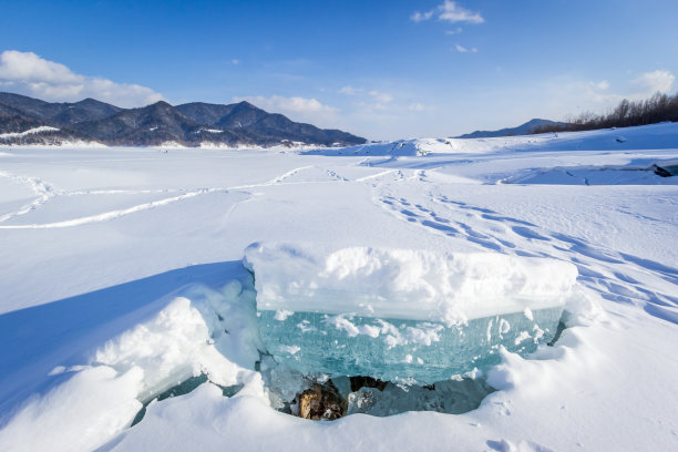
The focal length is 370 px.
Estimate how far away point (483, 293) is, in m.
1.666
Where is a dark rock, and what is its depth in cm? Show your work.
Pixel: (321, 403)
Edge pixels: (299, 403), (347, 402)
Apparent size = √((347 − 299)² + (403 − 402)²) = 48 px
Actual size ≈ 21.3 cm
Depth = focal length × actual size / apparent size = 370 × 21.3 / 48 = 164.2 cm
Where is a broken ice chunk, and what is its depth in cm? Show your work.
Pixel: (401, 307)
Edge pixels: (258, 307), (561, 310)
Apparent size = √((561 − 258)² + (310 − 307)²) = 303 px
Actual size ≈ 133.0 cm
Depth = focal length × actual size / apparent size = 370 × 133.0 / 303 = 162.4 cm
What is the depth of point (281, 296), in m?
1.637
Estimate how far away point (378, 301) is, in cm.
162.6
